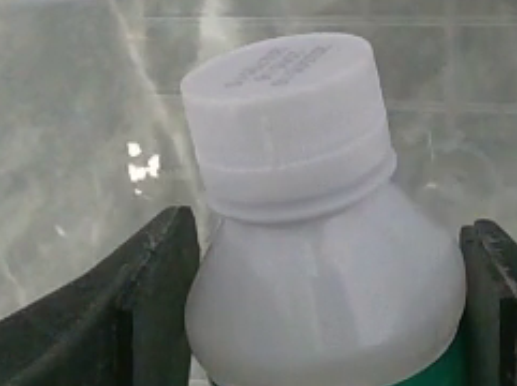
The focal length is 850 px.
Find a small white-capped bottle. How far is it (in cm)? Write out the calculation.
Location: (327, 294)
Edge pixels: (195, 355), (452, 337)
Size in the image = √((452 − 195)² + (355 − 337)²) = 258 px
Real size ≈ 3.9 cm
Distance = focal length × real size ÷ size in the image = 850 × 3.9 ÷ 258 = 12.8 cm
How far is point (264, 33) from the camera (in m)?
0.228
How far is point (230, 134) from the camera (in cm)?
12.1
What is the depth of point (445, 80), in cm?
21.6
